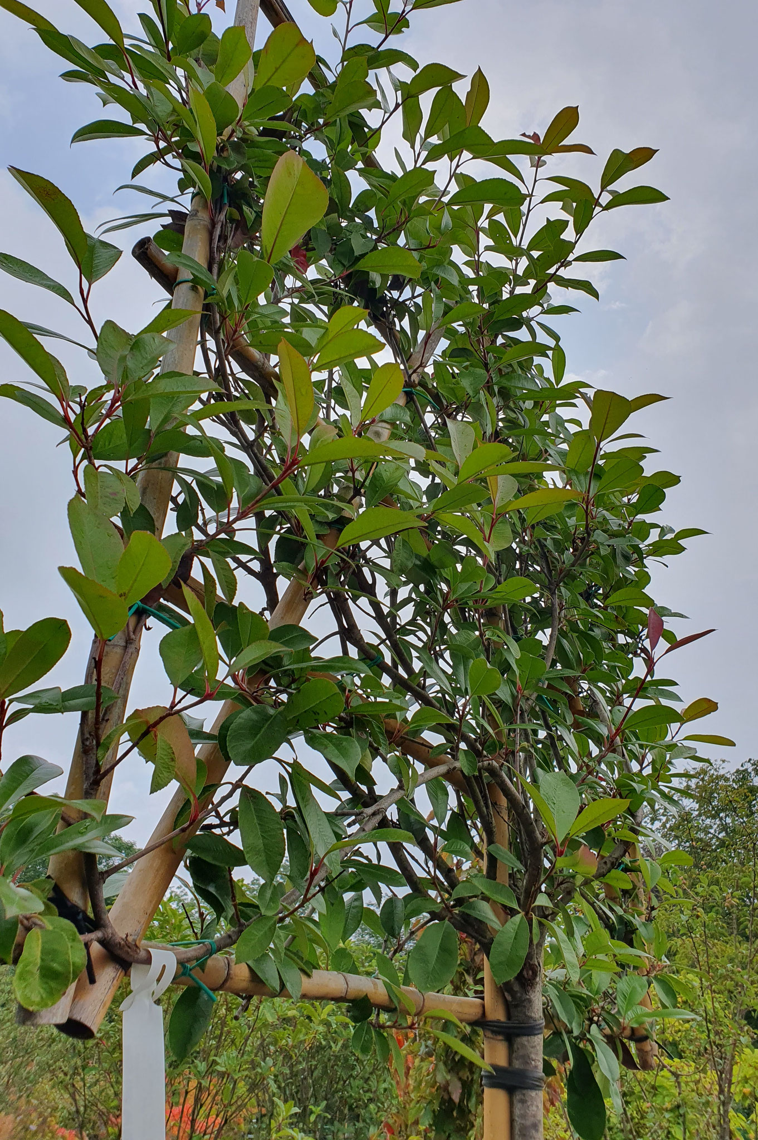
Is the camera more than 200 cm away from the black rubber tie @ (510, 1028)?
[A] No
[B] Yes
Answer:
[A]
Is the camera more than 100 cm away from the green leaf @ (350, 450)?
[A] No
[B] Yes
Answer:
[A]
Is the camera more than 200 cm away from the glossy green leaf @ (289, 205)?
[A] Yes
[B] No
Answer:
[B]
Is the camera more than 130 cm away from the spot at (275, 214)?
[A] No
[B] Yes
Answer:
[A]
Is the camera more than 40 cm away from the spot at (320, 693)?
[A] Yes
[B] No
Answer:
[A]
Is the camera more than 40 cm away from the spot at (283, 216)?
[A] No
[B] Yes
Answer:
[B]
